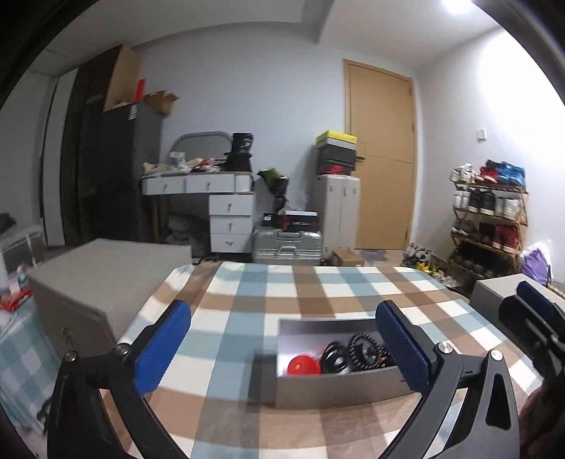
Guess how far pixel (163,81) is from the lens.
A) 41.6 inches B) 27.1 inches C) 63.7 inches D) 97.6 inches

C)

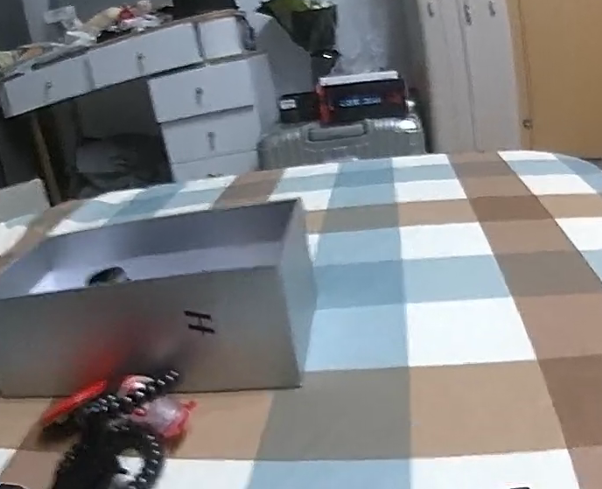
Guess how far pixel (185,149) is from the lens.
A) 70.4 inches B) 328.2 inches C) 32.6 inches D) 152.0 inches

A)

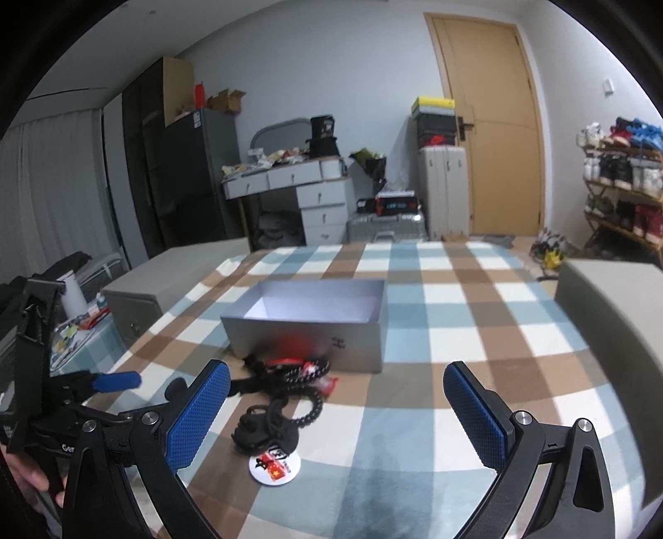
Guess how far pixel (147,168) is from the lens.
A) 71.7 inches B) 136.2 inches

A)

